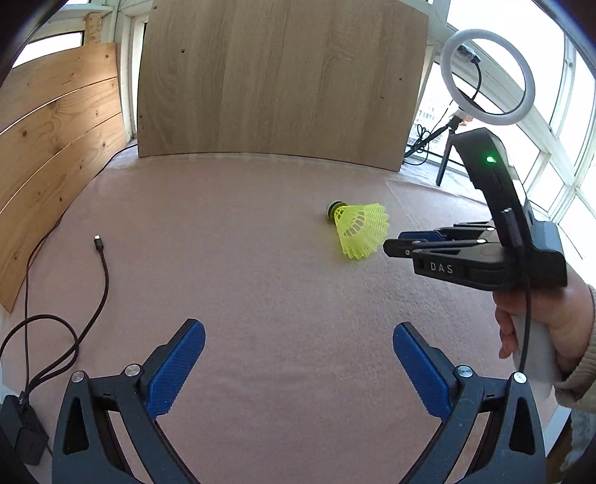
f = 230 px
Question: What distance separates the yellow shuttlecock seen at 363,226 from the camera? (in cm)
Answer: 22.9 centimeters

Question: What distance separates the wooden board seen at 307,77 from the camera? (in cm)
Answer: 31.5 centimeters

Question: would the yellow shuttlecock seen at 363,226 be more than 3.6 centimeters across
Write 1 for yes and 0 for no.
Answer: 1

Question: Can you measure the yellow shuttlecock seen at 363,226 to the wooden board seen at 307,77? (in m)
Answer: 0.297 meters

